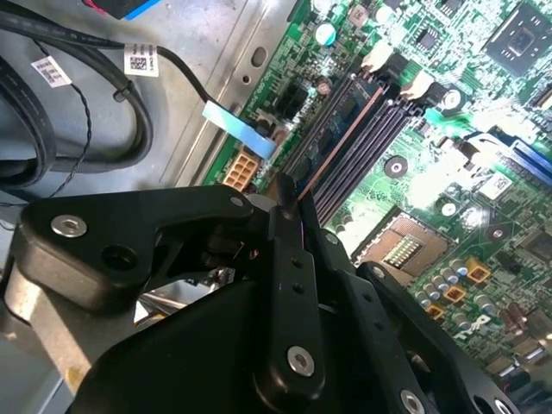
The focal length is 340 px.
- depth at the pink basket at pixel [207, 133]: pink basket not found
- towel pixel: not in frame
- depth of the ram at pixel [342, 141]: 159 mm
